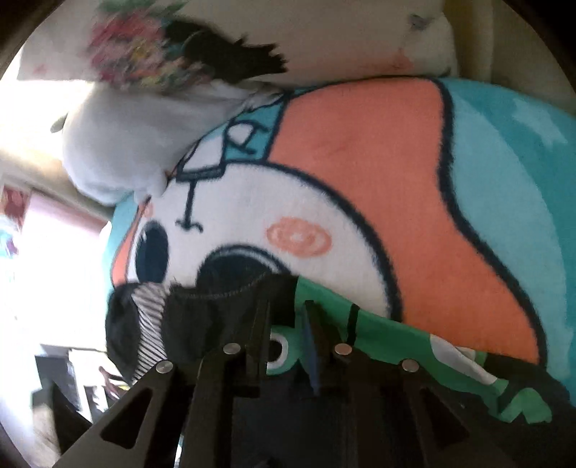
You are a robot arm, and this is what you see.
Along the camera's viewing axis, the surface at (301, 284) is 12.3 cm out.
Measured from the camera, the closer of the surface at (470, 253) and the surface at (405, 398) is the surface at (405, 398).
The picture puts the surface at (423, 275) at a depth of 9.7 cm.
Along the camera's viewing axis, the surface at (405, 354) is 8.2 cm out.
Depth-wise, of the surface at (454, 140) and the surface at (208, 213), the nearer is the surface at (454, 140).
